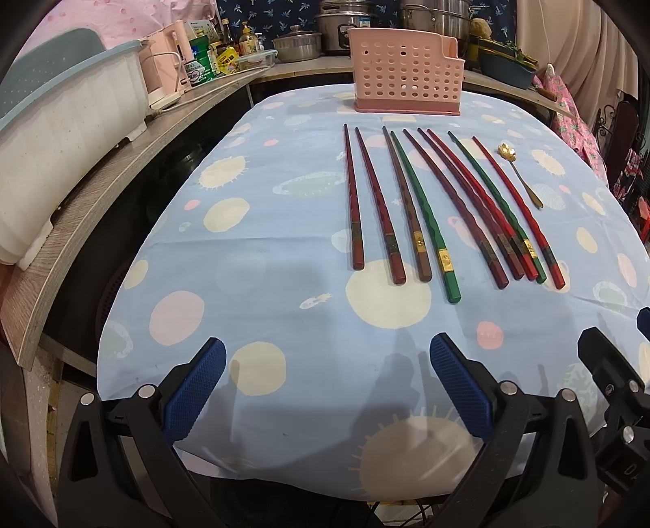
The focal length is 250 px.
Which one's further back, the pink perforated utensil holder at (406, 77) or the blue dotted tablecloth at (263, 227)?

the pink perforated utensil holder

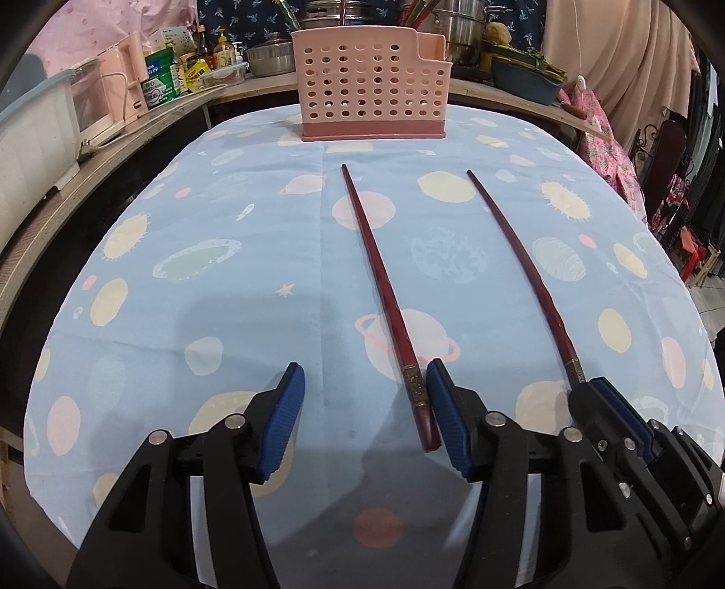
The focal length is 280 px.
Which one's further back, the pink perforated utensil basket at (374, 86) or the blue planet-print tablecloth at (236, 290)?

the pink perforated utensil basket

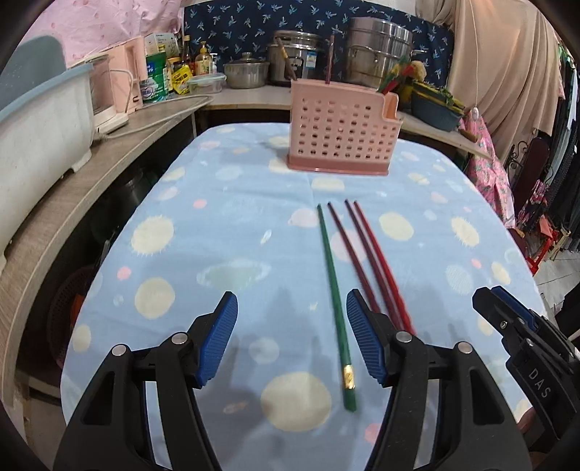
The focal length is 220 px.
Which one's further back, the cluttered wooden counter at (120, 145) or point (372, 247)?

the cluttered wooden counter at (120, 145)

